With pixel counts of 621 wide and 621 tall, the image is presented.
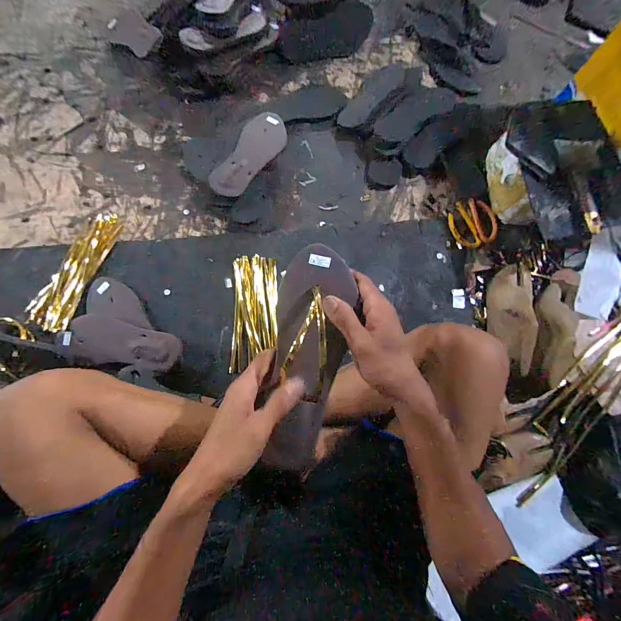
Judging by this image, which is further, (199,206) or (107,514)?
(199,206)

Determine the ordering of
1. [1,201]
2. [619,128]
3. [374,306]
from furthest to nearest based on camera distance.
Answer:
[1,201] > [619,128] > [374,306]

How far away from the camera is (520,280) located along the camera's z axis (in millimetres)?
542

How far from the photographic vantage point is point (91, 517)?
0.341 m

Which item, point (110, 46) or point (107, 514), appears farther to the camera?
point (110, 46)

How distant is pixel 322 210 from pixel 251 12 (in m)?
0.484

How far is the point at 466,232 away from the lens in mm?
616

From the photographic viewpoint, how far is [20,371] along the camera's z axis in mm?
493

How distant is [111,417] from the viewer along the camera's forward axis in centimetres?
38.1

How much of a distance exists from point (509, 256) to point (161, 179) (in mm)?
732

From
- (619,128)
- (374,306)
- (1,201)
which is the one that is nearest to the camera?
(374,306)

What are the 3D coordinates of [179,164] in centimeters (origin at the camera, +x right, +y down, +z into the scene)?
(-28.8, -32.2, 65.8)

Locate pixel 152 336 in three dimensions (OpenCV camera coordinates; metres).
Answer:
(-0.292, 0.048, 0.555)

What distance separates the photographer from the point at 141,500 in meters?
0.379

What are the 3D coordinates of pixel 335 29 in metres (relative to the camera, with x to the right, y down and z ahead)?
(0.059, -0.657, 0.701)

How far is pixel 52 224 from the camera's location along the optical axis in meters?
0.628

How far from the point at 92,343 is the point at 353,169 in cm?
62.3

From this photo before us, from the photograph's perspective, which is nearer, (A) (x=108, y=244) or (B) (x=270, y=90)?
(A) (x=108, y=244)

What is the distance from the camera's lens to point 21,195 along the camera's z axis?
63.4 cm

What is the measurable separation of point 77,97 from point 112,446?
2.483 feet

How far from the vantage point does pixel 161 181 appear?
2.149ft

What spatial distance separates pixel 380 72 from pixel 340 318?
2.339 ft

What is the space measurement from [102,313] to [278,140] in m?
0.500
